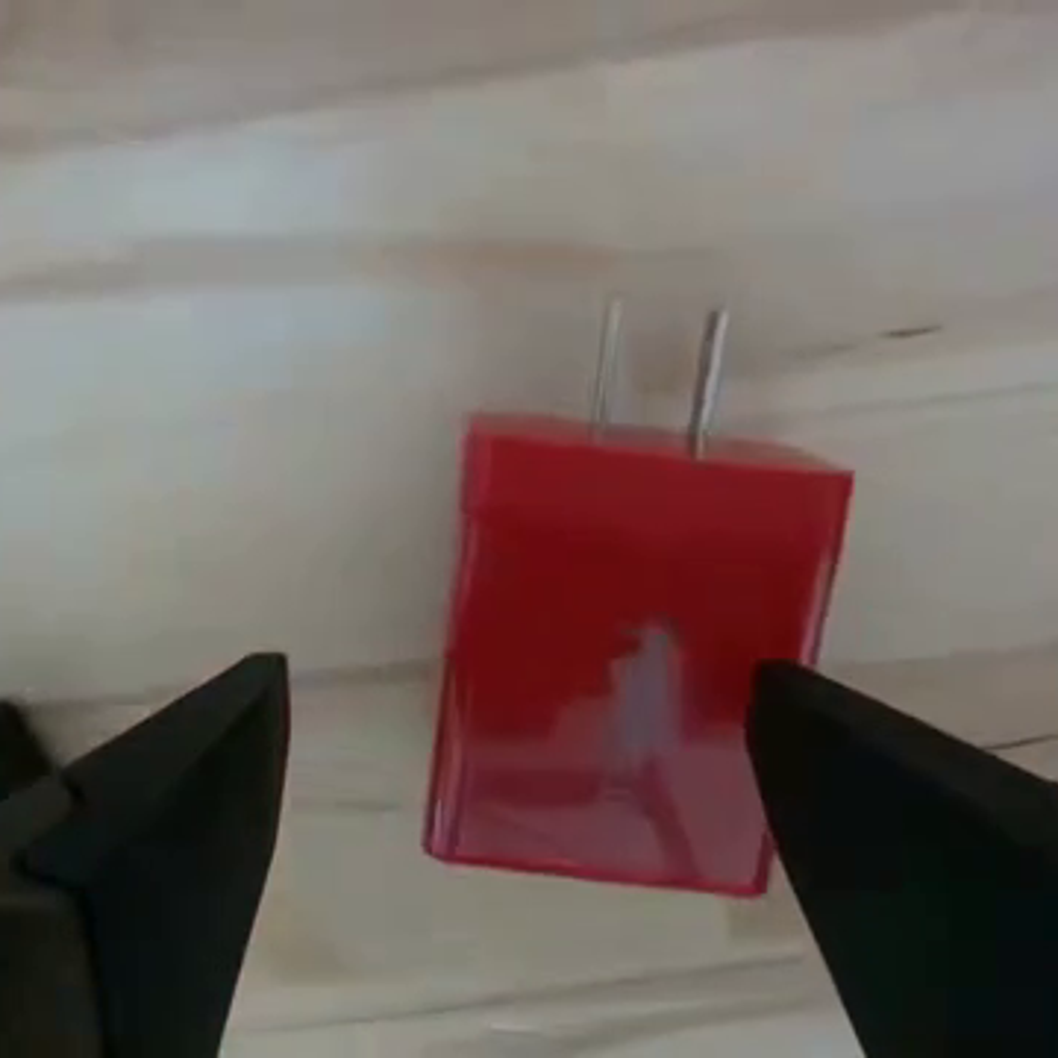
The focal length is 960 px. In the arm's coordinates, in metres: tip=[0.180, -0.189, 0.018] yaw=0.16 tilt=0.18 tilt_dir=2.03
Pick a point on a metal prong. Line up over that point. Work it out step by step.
Metal prong: at (715, 318)
Going straight down, the gripper lands at: (516, 606)
Error right in the picture ≈ 0.028 m
Error up in the picture ≈ 0.043 m
Picture right, in the arm's axes = (cos(yaw), sin(yaw)) = (cos(0.16), sin(0.16)) = (0.987, 0.159)
Picture up, in the arm's axes = (-sin(yaw), cos(yaw)) = (-0.159, 0.987)
Move = error right * picture right + error up * picture up = 0.028 * (0.987, 0.159) + 0.043 * (-0.159, 0.987) = (0.021, 0.047) m
Goal = tip + move = (0.180, -0.189) + (0.021, 0.047) = (0.201, -0.142) m
Length of the move = sqrt(0.021^2 + 0.047^2) = 0.051 m
Lined up before moving (within 0.02 m)? 0.051 >= 0.02, so no
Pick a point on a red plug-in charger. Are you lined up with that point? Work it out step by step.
Red plug-in charger: at (586, 648)
Going straight down, the gripper lands at: (516, 606)
Error right in the picture ≈ 0.007 m
Error up in the picture ≈ 0.006 m, after correcting for the viewing angle (in raw pixels, the point is below the landing spot)
Picture right, in the arm's axes = (cos(yaw), sin(yaw)) = (cos(0.16), sin(0.16)) = (0.987, 0.159)
Picture up, in the arm's axes = (-sin(yaw), cos(yaw)) = (-0.159, 0.987)
Move = error right * picture right + error up * picture up = 0.007 * (0.987, 0.159) + 0.006 * (-0.159, 0.987) = (0.006, 0.007) m
Goal = tip + move = (0.180, -0.189) + (0.006, 0.007) = (0.186, -0.182) m
Length of the move = sqrt(0.006^2 + 0.007^2) = 0.009 m
Lined up (within 0.02 m)? 0.009 < 0.02, so yes
